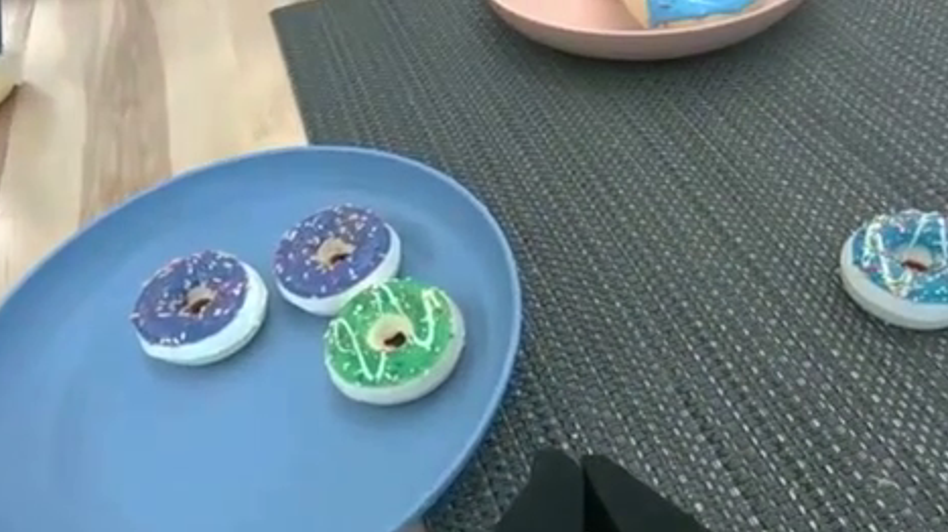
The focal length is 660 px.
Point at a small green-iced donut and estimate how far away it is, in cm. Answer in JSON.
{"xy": [394, 338], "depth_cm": 22.9}
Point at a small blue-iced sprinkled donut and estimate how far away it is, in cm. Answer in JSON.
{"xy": [912, 260], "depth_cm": 23.3}
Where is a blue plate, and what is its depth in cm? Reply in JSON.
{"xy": [159, 492], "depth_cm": 21.3}
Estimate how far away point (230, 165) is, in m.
0.279
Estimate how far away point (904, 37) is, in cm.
34.3
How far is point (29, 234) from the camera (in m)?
0.309
